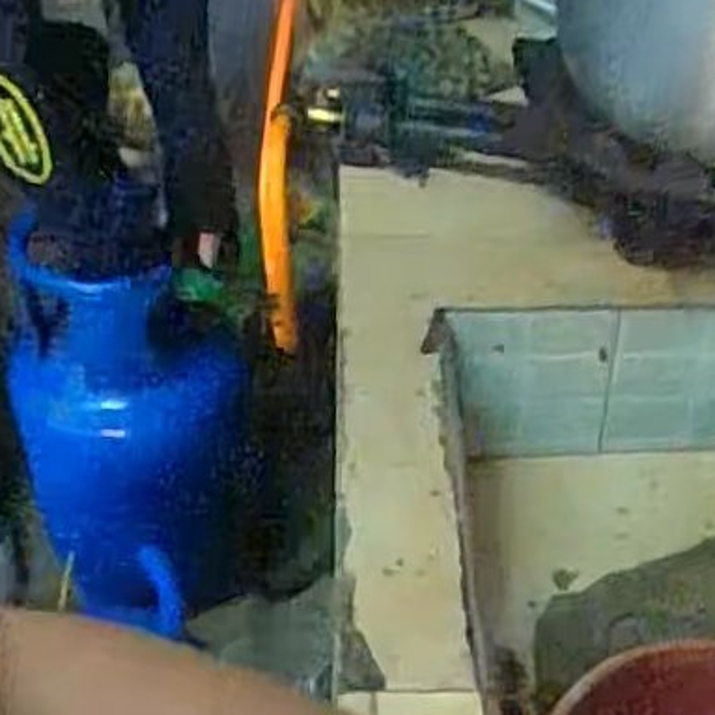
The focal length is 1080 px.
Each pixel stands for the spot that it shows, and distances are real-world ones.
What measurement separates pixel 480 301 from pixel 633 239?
128mm

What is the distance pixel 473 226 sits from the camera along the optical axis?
0.840m

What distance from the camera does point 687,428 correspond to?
82.0cm

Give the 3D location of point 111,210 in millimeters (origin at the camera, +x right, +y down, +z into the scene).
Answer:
(-291, -173, 1297)

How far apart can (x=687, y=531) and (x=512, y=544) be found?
0.445ft

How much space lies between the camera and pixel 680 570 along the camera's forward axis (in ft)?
2.481

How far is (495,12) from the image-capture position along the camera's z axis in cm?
111.1

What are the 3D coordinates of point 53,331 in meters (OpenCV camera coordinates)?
(-0.343, -0.028, 1.228)

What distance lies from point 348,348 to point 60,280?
0.545 metres

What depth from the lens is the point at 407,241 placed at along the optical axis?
2.716 ft

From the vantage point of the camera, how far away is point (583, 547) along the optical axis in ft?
2.496

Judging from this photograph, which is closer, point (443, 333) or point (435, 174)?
point (443, 333)

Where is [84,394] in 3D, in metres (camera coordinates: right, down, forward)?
(-0.317, 0.045, 1.262)

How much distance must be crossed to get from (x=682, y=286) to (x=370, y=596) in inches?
14.58

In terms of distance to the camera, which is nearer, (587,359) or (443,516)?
(443,516)

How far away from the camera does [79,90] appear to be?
1682mm

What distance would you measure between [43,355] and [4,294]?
0.263 feet

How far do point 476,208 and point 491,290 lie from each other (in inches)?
4.76

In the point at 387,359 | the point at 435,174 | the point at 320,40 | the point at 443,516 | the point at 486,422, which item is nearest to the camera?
the point at 443,516

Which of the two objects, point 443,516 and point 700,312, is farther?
point 700,312

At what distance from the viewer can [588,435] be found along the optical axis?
0.816m

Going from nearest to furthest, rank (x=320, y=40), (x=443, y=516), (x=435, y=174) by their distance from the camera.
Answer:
(x=443, y=516) < (x=435, y=174) < (x=320, y=40)

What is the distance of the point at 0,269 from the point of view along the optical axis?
3.955ft
